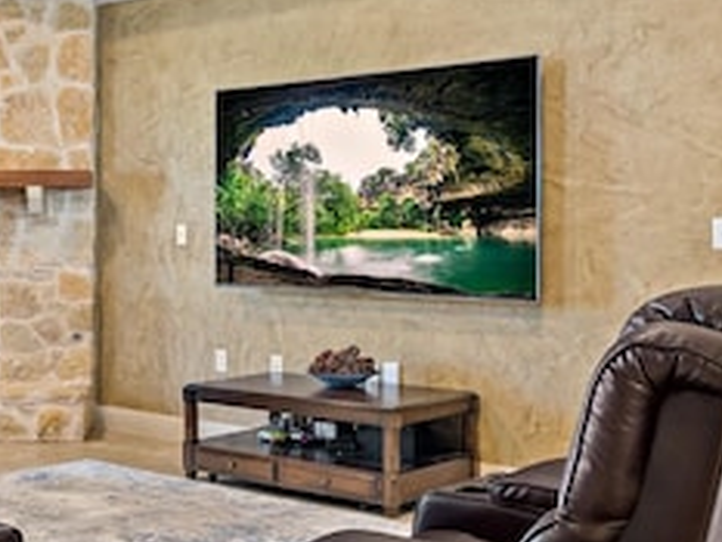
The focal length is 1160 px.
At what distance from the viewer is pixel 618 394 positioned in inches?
73.2

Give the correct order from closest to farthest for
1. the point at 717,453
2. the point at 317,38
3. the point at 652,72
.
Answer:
the point at 717,453, the point at 652,72, the point at 317,38

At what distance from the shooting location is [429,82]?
5611 millimetres

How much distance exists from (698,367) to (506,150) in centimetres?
363

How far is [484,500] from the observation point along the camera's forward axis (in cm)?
292

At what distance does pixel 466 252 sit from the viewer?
5495 millimetres

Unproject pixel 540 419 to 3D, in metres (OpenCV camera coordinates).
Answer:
(0.79, 0.67, 5.41)

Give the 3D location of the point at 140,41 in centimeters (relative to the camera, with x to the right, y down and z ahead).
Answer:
(-134, -139, 686)

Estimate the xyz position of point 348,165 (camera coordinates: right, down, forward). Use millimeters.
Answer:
(-76, -535, 5881)

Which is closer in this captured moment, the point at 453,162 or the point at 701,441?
the point at 701,441

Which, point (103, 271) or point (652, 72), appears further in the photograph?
point (103, 271)

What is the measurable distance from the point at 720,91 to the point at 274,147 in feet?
7.51

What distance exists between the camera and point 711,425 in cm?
180

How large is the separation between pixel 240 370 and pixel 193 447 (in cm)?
88

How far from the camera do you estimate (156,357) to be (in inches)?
269

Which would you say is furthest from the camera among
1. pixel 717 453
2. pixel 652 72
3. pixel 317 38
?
pixel 317 38

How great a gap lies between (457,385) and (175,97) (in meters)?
2.44

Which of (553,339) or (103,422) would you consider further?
(103,422)

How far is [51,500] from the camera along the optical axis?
5.03 meters

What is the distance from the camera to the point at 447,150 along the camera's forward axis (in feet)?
18.2

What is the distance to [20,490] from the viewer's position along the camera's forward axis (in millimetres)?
5196

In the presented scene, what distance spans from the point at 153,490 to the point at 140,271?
6.36 ft

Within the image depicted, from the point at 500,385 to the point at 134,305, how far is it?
8.15 feet
